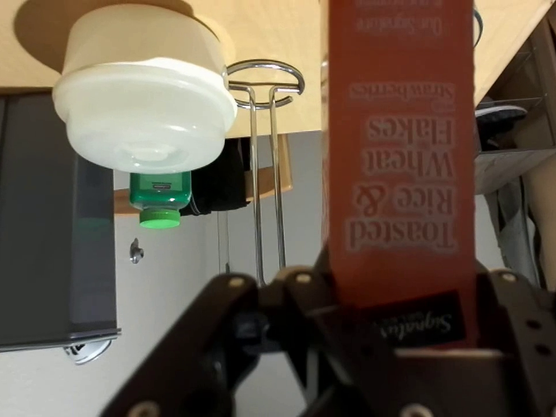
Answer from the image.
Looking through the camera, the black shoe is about 1.761 m away.
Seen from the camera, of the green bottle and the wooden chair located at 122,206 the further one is the wooden chair.
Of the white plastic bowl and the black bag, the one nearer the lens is the white plastic bowl.
